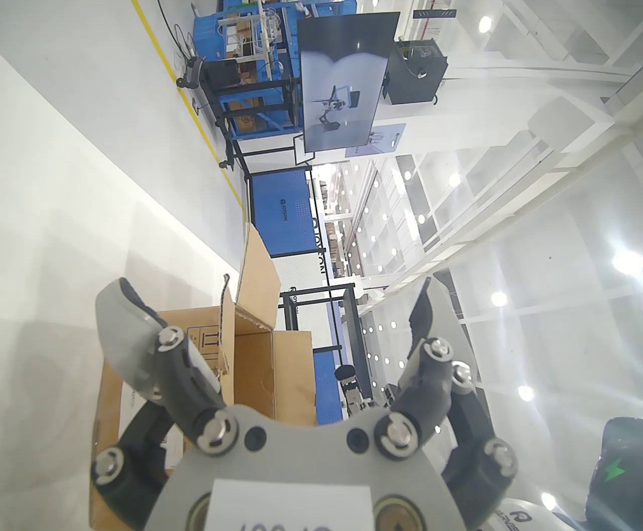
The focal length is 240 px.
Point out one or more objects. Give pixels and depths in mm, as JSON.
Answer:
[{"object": "box", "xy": [256, 282], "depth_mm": 373}]

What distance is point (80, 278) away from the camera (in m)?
0.251

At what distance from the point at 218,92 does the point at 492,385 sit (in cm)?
613.1

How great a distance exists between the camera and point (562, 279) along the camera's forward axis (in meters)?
3.732

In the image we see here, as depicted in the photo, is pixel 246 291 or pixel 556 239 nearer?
pixel 246 291

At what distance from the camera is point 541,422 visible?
3969 millimetres

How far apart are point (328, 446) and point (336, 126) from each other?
316.9 centimetres

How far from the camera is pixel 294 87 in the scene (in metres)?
2.362

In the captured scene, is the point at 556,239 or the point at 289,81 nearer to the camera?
the point at 289,81

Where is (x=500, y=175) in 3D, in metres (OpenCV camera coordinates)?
(3.320, -1.616, 3.972)

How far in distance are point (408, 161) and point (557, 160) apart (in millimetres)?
2494

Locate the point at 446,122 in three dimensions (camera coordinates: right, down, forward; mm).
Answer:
(1860, -1957, 3103)

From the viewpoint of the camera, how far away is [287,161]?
3843 millimetres

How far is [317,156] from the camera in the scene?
137.58 inches

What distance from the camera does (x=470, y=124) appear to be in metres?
3.160

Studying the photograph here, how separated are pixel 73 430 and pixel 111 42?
185.7 centimetres

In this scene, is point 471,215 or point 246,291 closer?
point 246,291

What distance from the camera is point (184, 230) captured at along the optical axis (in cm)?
50.9
